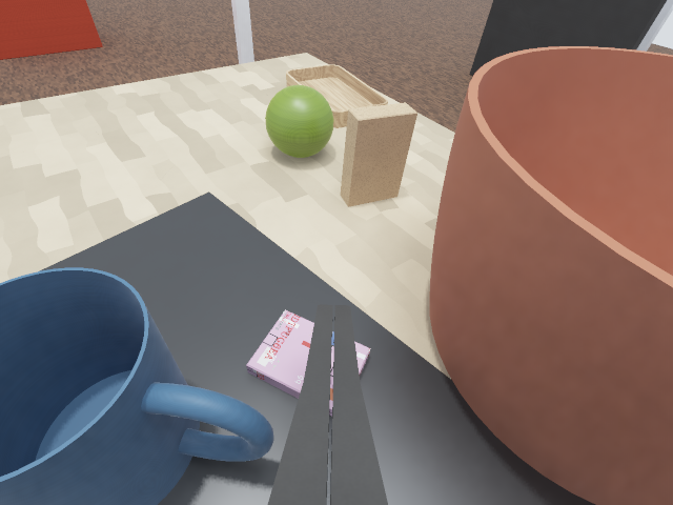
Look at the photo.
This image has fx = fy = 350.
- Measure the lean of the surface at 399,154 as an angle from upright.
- 0°
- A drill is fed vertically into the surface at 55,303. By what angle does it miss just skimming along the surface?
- 0°
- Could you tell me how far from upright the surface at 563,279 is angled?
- 2°
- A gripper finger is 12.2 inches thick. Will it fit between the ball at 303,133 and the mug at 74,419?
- no
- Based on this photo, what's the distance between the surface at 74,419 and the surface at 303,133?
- 10.2 inches
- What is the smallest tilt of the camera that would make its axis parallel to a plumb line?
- 44°
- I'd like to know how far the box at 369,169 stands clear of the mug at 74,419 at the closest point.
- 7.4 inches
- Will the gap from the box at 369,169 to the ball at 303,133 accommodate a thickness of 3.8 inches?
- no
